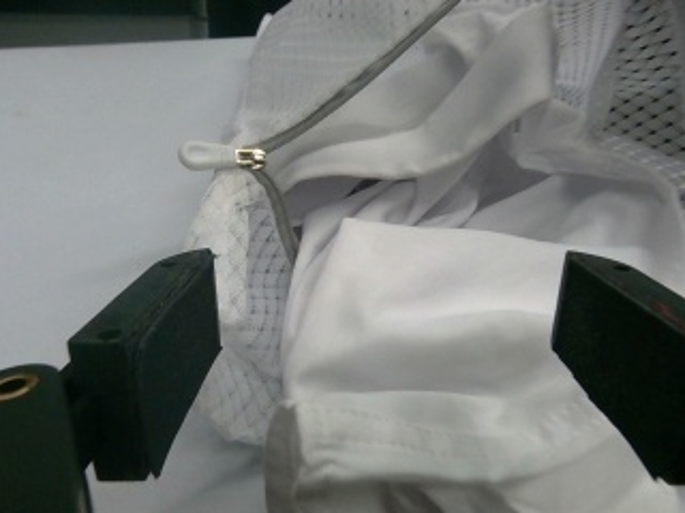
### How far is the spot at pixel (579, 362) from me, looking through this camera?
Close to 9.1 cm.

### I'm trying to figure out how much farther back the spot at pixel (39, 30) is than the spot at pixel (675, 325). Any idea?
Depth difference is 127.6 cm.

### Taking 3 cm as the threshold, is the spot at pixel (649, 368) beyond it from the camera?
yes

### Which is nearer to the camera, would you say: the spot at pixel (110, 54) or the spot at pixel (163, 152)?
The spot at pixel (163, 152), by the look of it.

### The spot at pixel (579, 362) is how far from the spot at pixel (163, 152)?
Somewhere around 25.0 cm.

